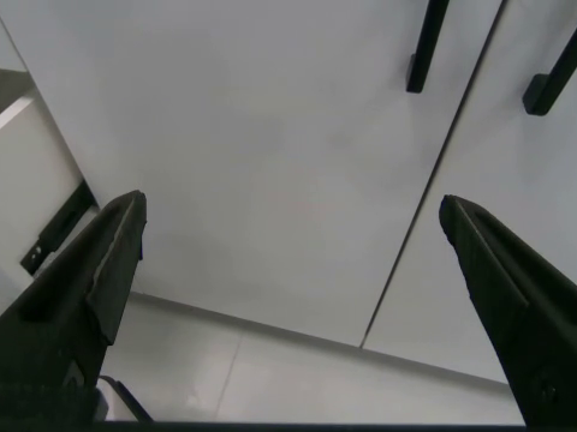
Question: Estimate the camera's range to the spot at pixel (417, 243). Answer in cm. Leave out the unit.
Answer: 39.4

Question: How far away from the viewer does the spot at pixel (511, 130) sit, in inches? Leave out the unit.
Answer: 11.2

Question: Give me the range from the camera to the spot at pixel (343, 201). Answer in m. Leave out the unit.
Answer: 0.377

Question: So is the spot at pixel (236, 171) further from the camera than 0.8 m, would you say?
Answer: No

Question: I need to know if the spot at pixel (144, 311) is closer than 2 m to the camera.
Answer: Yes

